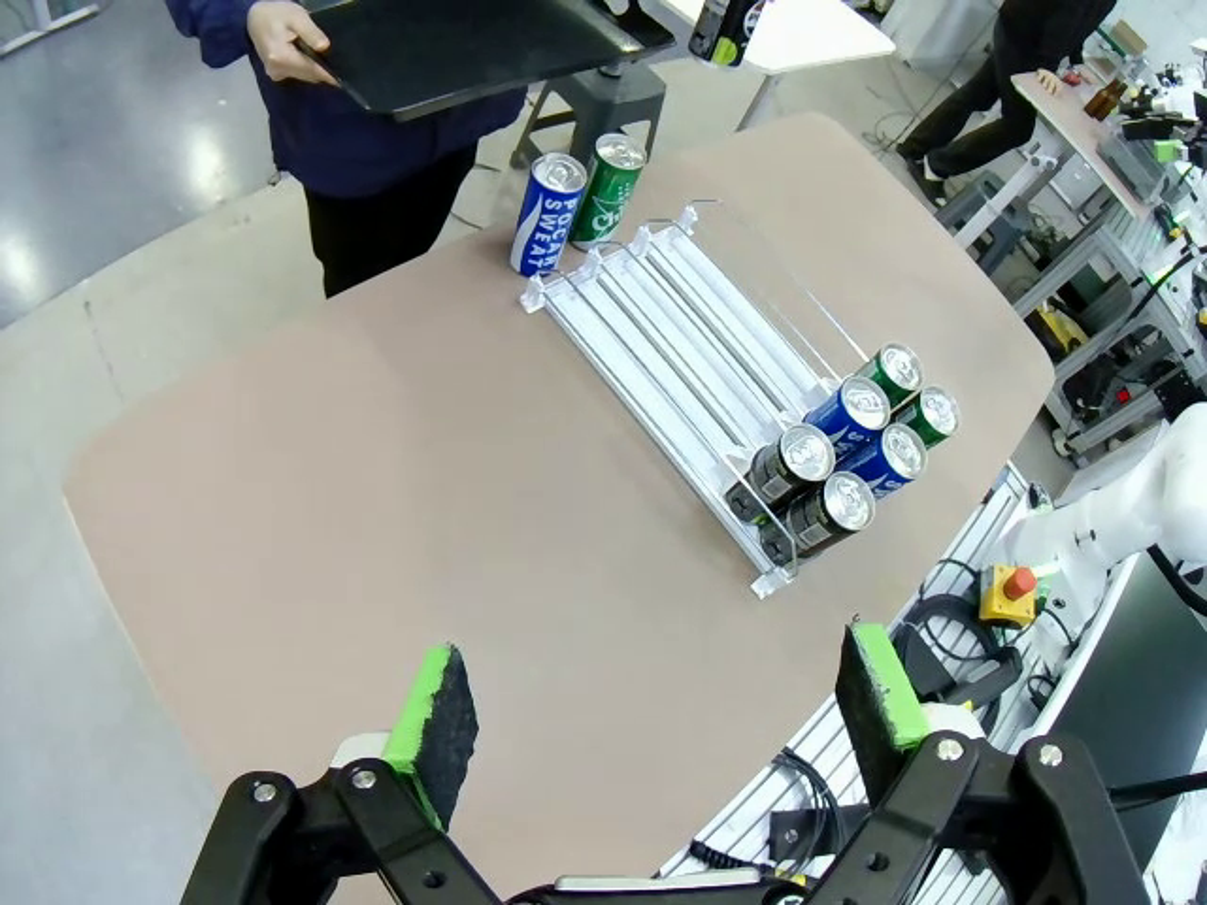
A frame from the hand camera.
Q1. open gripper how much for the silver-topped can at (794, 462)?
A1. The width of the silver-topped can at (794, 462) is 0.05 m.

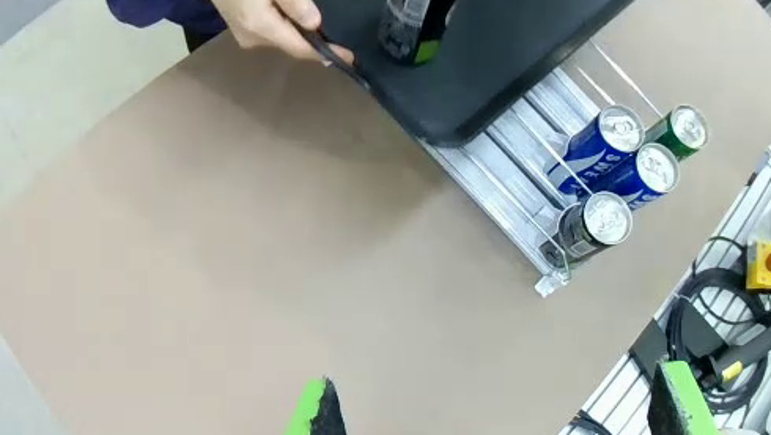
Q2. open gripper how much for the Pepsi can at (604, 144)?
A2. The width of the Pepsi can at (604, 144) is 0.05 m.

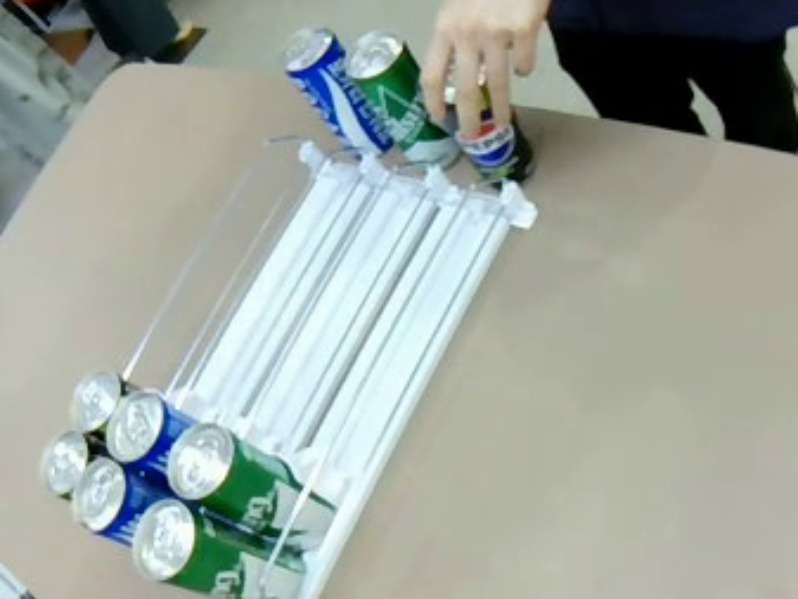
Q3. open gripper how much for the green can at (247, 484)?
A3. The width of the green can at (247, 484) is 0.05 m.

